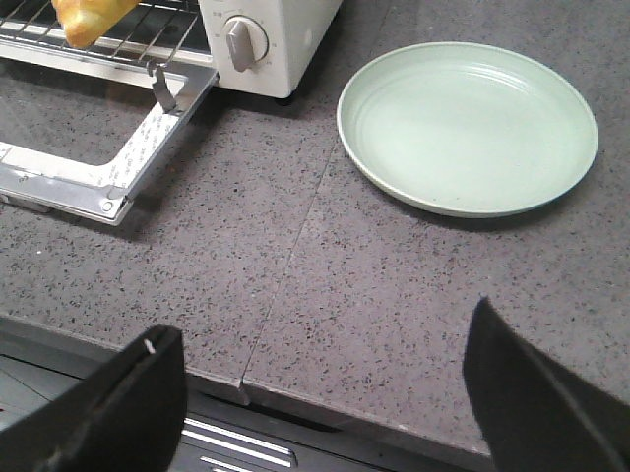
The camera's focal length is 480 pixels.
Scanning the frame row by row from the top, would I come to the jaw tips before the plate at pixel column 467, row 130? No.
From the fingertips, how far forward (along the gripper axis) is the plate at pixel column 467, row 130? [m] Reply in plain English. In the gripper's forward direction, the gap from the tips to the plate at pixel column 467, row 130 measures 0.31 metres.
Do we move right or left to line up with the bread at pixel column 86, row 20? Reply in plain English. In the photo, the bread at pixel column 86, row 20 is found to the left of the gripper.
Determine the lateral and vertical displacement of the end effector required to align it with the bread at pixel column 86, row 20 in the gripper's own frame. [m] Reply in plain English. To center the bread at pixel column 86, row 20 on the tool axis, the gripper moves 0.17 metres left and 0.09 metres up.
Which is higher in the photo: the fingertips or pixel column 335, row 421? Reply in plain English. In the photo, the fingertips appear higher than pixel column 335, row 421.
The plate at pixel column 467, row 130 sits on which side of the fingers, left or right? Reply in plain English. Aligning the TCP with the plate at pixel column 467, row 130 requires a shift to the right.
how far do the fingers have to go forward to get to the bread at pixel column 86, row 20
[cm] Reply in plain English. In the gripper's forward direction, the gap from the tips to the bread at pixel column 86, row 20 measures 30 centimetres.
